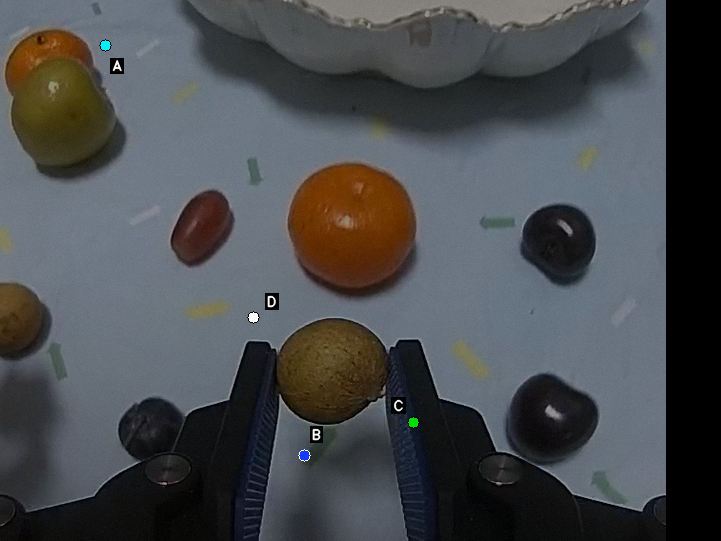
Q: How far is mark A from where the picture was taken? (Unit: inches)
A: 11.7
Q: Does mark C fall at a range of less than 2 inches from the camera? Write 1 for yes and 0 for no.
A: 0
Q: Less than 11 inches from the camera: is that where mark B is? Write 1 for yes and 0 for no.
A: 1
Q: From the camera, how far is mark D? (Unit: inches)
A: 8.2
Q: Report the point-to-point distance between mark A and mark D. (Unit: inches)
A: 7.7
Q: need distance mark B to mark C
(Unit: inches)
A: 3.7
